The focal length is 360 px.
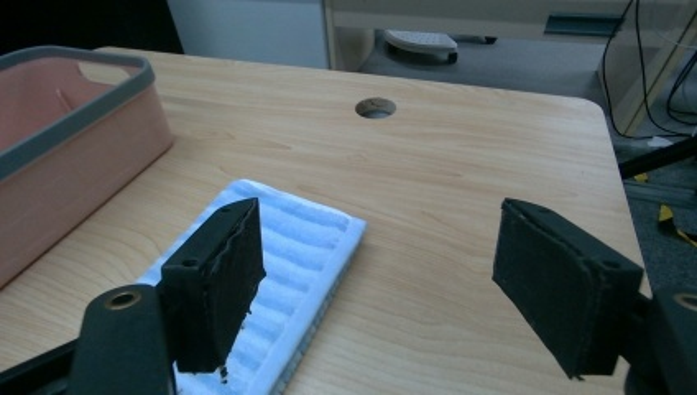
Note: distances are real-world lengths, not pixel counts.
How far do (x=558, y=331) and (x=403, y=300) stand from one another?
0.175 m

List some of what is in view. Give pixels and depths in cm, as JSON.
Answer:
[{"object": "towel", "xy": [304, 239], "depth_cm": 26.5}]

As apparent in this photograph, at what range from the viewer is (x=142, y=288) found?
0.217 feet

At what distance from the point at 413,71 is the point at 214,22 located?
94.0 cm

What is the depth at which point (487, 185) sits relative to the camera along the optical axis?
0.321 meters

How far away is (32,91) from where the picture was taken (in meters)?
0.408

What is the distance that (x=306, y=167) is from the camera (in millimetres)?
354

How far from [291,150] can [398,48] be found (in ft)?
5.908

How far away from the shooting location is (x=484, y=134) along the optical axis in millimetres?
378

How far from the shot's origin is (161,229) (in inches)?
12.01

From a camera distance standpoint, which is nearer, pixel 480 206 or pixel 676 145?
pixel 480 206

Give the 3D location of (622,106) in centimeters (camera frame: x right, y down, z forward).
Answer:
(101.3, -33.6, 130.9)

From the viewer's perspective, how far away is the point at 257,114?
1.432 feet

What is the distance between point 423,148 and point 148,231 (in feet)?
0.875

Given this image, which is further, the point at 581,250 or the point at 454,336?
the point at 454,336

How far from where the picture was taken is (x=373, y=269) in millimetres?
263

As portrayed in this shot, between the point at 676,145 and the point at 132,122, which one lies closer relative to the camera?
the point at 132,122

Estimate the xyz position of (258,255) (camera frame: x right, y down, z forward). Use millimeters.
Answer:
(-24, 16, 95)
